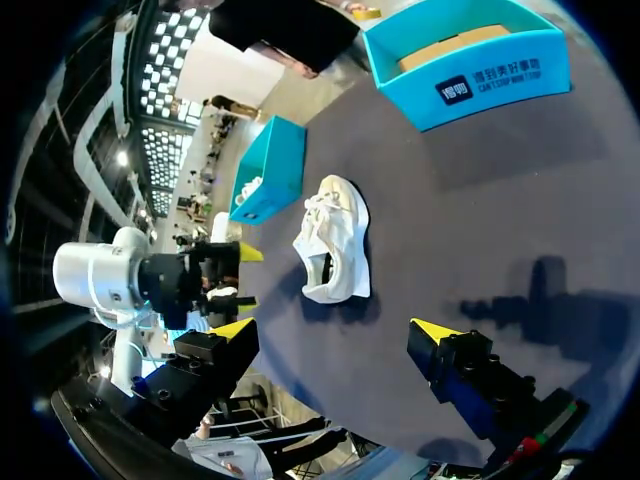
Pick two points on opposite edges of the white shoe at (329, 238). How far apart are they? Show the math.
Real span ≈ 13.7 cm
Edge pixels: (294, 240), (363, 238)
Apparent span = √((363 - 294)² + (240 - 238)²) = 69 px
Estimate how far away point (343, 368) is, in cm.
41.4
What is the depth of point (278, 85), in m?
4.062
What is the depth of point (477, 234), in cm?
26.2
